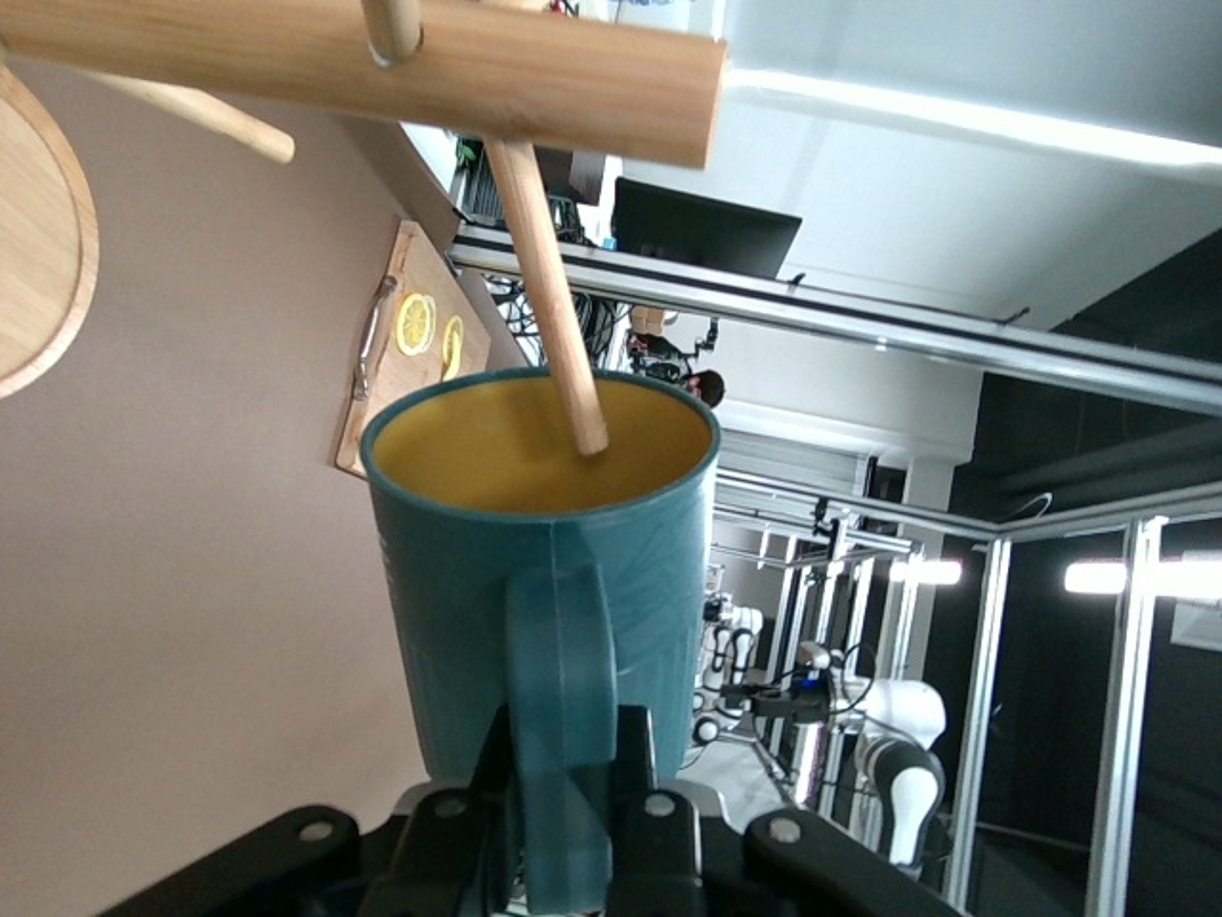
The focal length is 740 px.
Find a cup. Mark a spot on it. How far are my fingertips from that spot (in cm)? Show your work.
Where the fingertips would meet: at (570, 746), depth ≈ 16.4 cm
Cup: at (545, 568), depth ≈ 13.2 cm
Ahead = object depth - fingertip depth = 13.2 - 16.4 = -3.2 cm
Right of the fingertips ≈ -0.3 cm
Down from the fingertips ≈ -4.4 cm
Total distance = sqrt(ahead^2 + right^2 + down^2) = sqrt((-3.2)^2 + (-0.3)^2 + (-4.4)^2) = 5.4 cm
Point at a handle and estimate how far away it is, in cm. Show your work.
Location: (558, 629)
Edges: (513, 743), (616, 736)
Apparent size = sqrt((616 - 513)^2 + (743 - 736)^2) = 103 px
Real size ≈ 1.7 cm
Distance from the camera = focal length * real size / apparent size = 740 * 1.7 / 103 = 12.2 cm
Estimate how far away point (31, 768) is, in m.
0.38
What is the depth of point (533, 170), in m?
0.16
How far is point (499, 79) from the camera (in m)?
0.14
